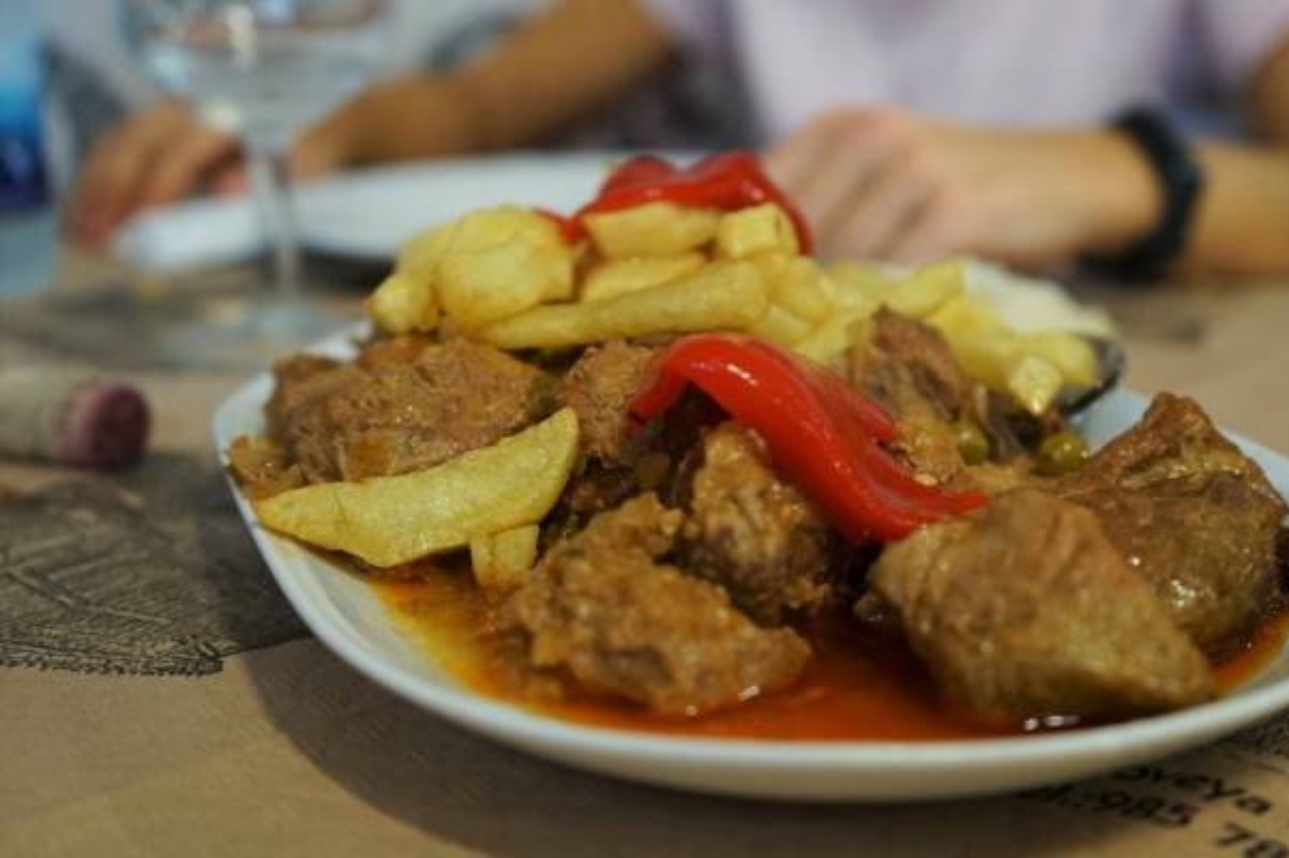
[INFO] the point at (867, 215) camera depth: 33.8 inches
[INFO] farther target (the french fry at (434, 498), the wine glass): The wine glass
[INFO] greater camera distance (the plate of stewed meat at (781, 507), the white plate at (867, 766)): The plate of stewed meat
